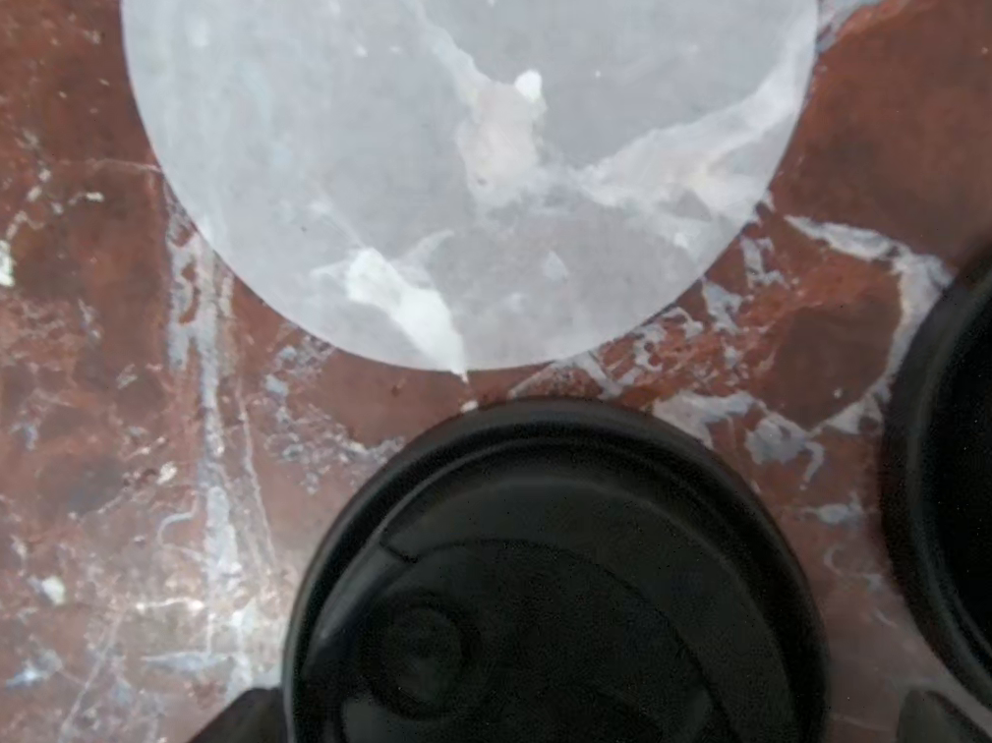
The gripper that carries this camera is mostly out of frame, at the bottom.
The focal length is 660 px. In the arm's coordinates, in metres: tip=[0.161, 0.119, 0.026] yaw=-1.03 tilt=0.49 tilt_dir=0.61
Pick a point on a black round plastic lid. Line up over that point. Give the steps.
Black round plastic lid: at (553, 646)
Where the gripper would land: (591, 704)
Gap right in the image ≈ -0.006 m
Gap up in the image ≈ 0.008 m
Image right, in the arm's axes = (cos(yaw), sin(yaw)) = (cos(-1.03), sin(-1.03)) = (0.515, -0.857)
Image up, in the arm's axes = (-sin(yaw), cos(yaw)) = (0.857, 0.515)
Move = gap right · image right + gap up · image up = -0.006 · (0.515, -0.857) + 0.008 · (0.857, 0.515) = (0.004, 0.009) m
Target = tip + move = (0.161, 0.119) + (0.004, 0.009) = (0.165, 0.128) m
Distance to move = √(0.004² + 0.009²) = 0.010 m
Lined up before the move (within 0.02 m)? 0.010 < 0.02, so yes
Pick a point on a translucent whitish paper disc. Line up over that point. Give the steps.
Translucent whitish paper disc: at (472, 54)
Where the gripper would land: (591, 704)
Gap right in the image ≈ -0.022 m
Gap up in the image ≈ 0.098 m
Image right, in the arm's axes = (cos(yaw), sin(yaw)) = (cos(-1.03), sin(-1.03)) = (0.515, -0.857)
Image up, in the arm's axes = (-sin(yaw), cos(yaw)) = (0.857, 0.515)
Move = gap right · image right + gap up · image up = -0.022 · (0.515, -0.857) + 0.098 · (0.857, 0.515) = (0.073, 0.069) m
Target = tip + move = (0.161, 0.119) + (0.073, 0.069) = (0.234, 0.188) m
Distance to move = √(0.073² + 0.069²) = 0.100 m
Lined up before the move (within 0.02 m)? 0.100 ≥ 0.02, so no
